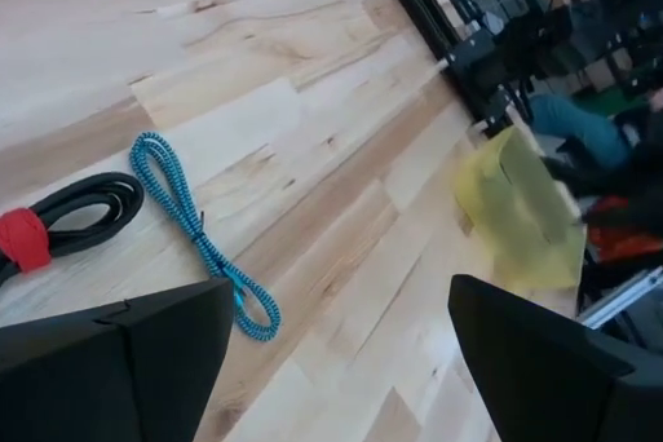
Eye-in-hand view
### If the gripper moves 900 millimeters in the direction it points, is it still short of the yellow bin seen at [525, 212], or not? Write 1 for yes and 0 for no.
0

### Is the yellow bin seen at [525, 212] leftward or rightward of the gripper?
Right

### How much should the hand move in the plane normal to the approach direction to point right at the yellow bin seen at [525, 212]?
Right by 248 millimeters, then down by 98 millimeters

